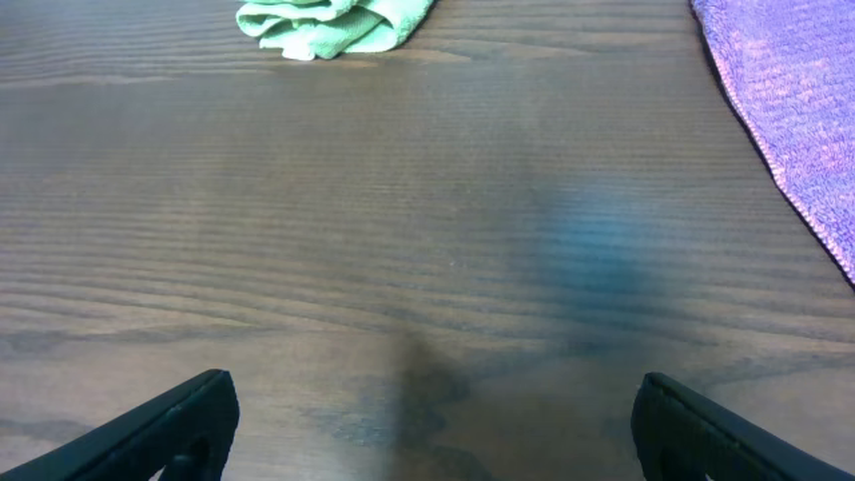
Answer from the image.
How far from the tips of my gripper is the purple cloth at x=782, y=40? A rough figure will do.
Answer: 292mm
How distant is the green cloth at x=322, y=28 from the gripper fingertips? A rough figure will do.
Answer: 265mm
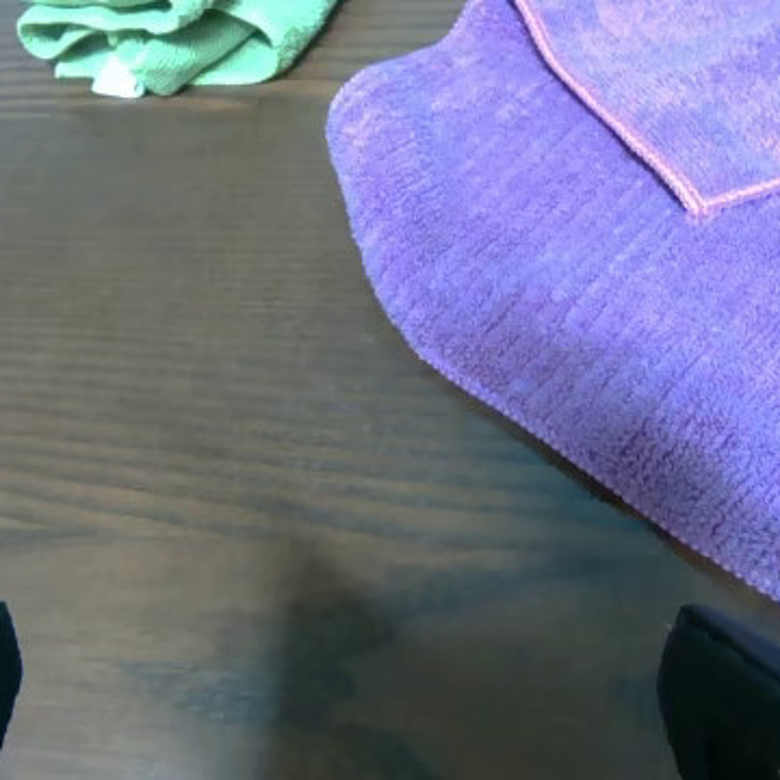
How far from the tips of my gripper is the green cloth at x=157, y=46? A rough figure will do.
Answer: 265mm
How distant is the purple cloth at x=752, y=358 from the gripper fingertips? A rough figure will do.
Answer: 164mm
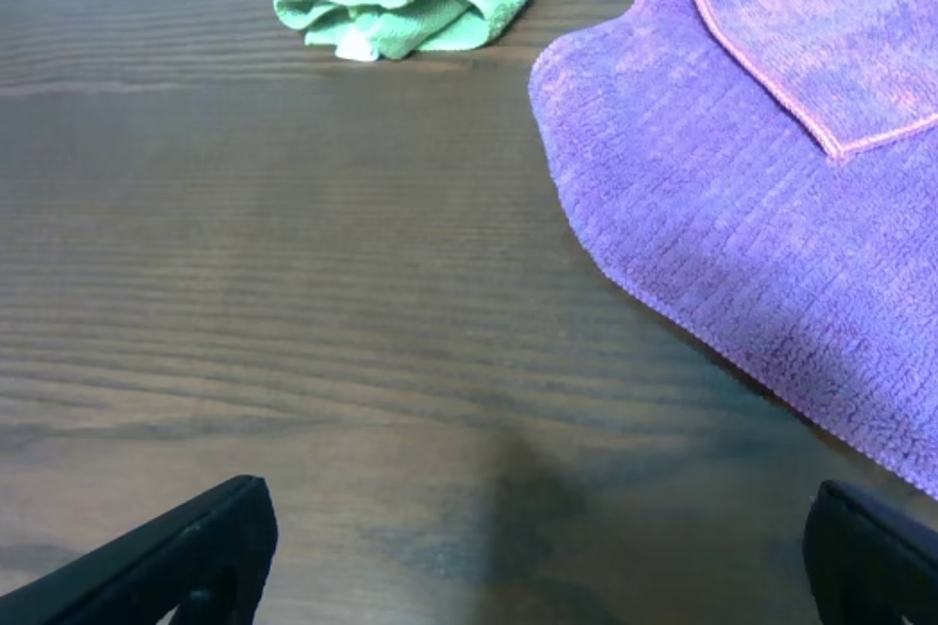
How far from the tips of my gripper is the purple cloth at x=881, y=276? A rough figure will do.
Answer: 164mm
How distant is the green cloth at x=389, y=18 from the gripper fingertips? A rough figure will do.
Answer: 265mm
